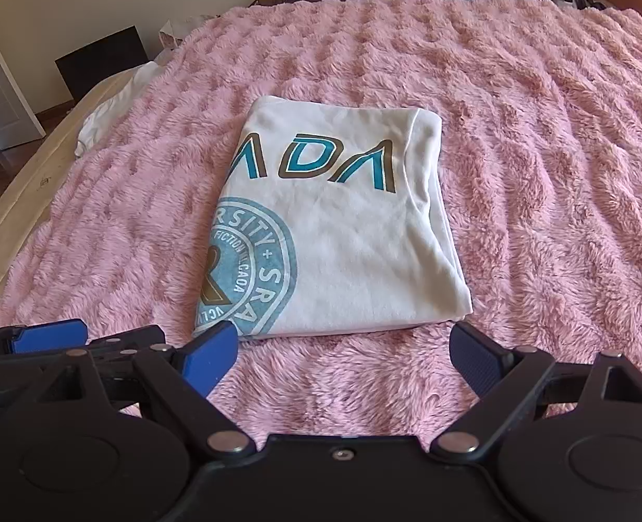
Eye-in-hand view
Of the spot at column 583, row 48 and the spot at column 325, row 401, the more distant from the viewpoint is the spot at column 583, row 48.
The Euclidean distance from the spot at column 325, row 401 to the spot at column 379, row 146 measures 28.3 cm.
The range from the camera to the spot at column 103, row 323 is 37.1 cm.
